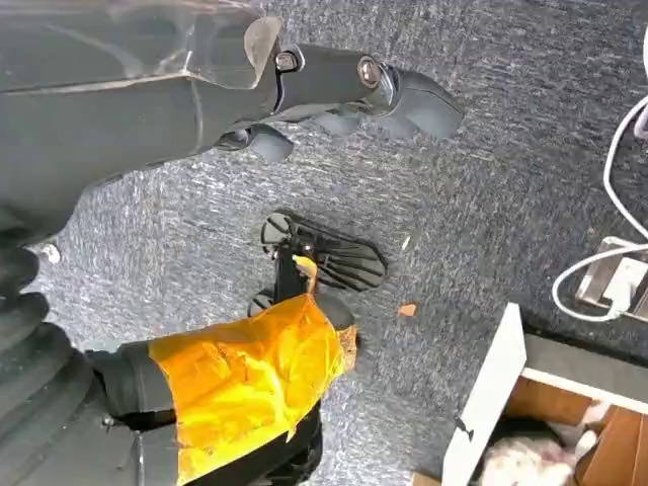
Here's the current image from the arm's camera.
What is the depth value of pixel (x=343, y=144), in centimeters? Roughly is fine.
The camera is 70 centimeters from pixel (x=343, y=144).
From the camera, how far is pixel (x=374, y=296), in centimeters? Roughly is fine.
I'd say 79 centimeters.
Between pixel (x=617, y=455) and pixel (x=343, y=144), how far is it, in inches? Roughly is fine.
I get 26 inches.
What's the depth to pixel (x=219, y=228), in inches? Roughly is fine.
I'd say 34 inches.
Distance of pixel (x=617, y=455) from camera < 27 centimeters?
No
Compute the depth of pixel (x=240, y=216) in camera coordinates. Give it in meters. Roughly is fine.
0.83 meters.
